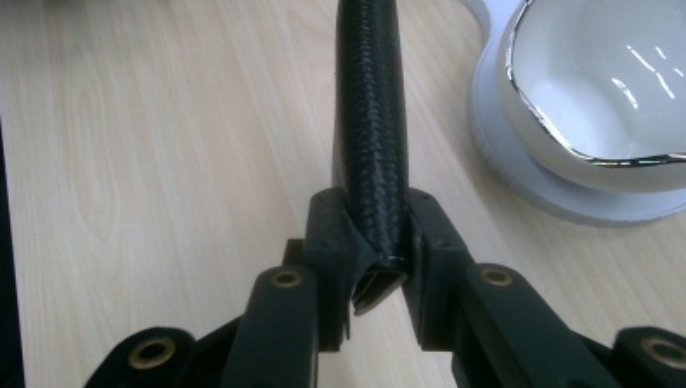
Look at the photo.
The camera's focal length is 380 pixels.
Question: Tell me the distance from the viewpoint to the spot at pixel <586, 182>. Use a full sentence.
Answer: The depth of the spot at pixel <586, 182> is 19.8 cm.

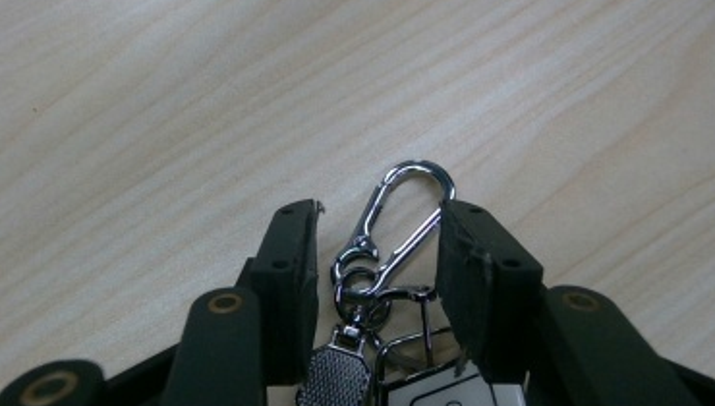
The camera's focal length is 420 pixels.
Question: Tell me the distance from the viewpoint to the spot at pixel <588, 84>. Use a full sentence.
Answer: The depth of the spot at pixel <588, 84> is 13.9 cm.

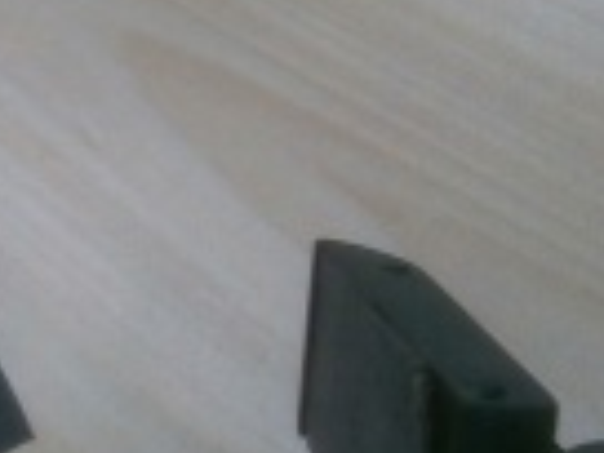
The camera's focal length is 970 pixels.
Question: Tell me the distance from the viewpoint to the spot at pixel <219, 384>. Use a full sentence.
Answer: The depth of the spot at pixel <219, 384> is 15.2 cm.

